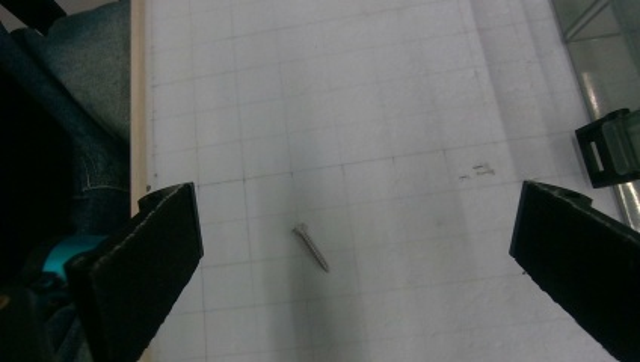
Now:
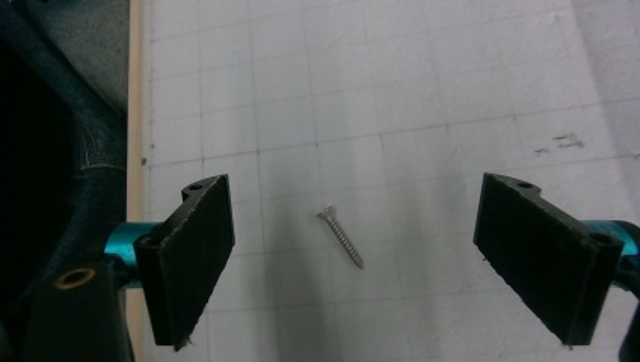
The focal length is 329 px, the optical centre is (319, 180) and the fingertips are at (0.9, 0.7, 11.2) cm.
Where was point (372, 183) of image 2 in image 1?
[335, 204]
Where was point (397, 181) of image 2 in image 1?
[355, 202]
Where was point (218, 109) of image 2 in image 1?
[210, 144]
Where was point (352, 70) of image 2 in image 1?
[319, 112]
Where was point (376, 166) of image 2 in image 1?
[339, 190]
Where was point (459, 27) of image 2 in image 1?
[403, 79]
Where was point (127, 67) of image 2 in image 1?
[126, 100]
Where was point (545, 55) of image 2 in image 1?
[467, 102]
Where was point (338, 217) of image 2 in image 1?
[309, 232]
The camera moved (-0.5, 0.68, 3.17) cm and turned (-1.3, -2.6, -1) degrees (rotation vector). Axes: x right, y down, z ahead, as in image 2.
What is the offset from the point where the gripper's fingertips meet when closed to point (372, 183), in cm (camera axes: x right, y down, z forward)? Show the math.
In image 1: (335, 204)
Lens distortion: small
With the camera's turn undone = (335, 204) rotated by (1.3, 2.6, 1) degrees = (350, 197)
Parallax in x = 350 - 372 = -22 px
Pixels from centre = 350 - 319 = 31 px
Depth = (focal length × move right - pixels from centre × move ahead) / parallax = (329 × (-0.5) - 31 × 3.17) / (-22) = (-164.5 - 98.27) / (-22) = -262.77 / (-22) = 11.9 cm
Right of the camera = (x - centre x) × depth / focal length = (372 - 319) × 11.9 / 329 = 1.9 cm
Down from the camera = (y - centre y) × depth / focal length = (183 - 180) × 11.9 / 329 = 0.1 cm
Offset = (right, down, depth) - fingertips = (1.9, 0.1, 11.9) - (0.9, 0.7, 11.2) = (1.0, -0.6, 0.7) cm
Between the fingers? maybe
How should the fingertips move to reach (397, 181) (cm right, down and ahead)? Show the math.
In image 1: (355, 202)
Lens distortion: small
With the camera's turn undone = (355, 202) rotated by (1.3, 2.6, 1) degrees = (370, 195)
Parallax in x = 370 - 397 = -27 px
Pixels from centre = 370 - 319 = 51 px
Depth = (focal length × move right - pixels from centre × move ahead) / parallax = (329 × (-0.5) - 51 × 3.17) / (-27) = (-164.5 - 161.67) / (-27) = -326.17 / (-27) = 12.1 cm
Right of the camera = (x - centre x) × depth / focal length = (397 - 319) × 12.1 / 329 = 2.9 cm
Down from the camera = (y - centre y) × depth / focal length = (181 - 180) × 12.1 / 329 = 0.0 cm
Offset = (right, down, depth) - fingertips = (2.9, 0.0, 12.1) - (0.9, 0.7, 11.2) = (2.0, -0.7, 0.9) cm
Between the fingers? maybe
